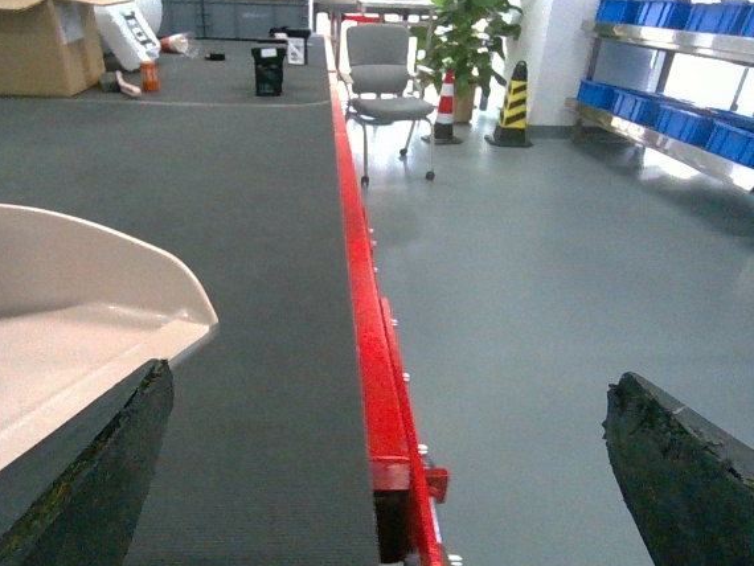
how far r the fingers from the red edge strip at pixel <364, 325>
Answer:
43.3cm.
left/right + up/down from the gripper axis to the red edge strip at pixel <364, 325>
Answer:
Right 0.6cm, down 24.6cm.
